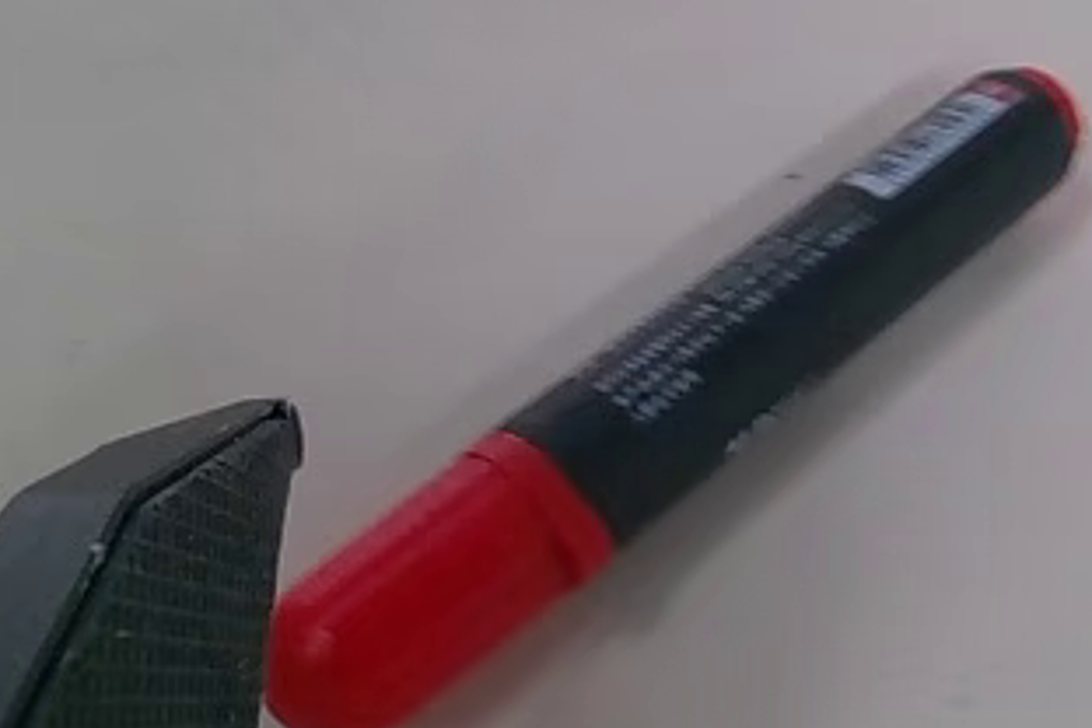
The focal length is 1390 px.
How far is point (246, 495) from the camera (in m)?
0.092
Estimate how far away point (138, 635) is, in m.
0.072
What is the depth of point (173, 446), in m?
0.088
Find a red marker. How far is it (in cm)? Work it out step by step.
Location: (533, 509)
Opposite edges: (622, 340), (718, 465)
Size in pixels = √((718 − 622)² + (465 − 340)²) = 158 px
Real size ≈ 1.7 cm
Depth = focal length × real size ÷ size in pixels = 1390 × 1.7 ÷ 158 = 15.0 cm
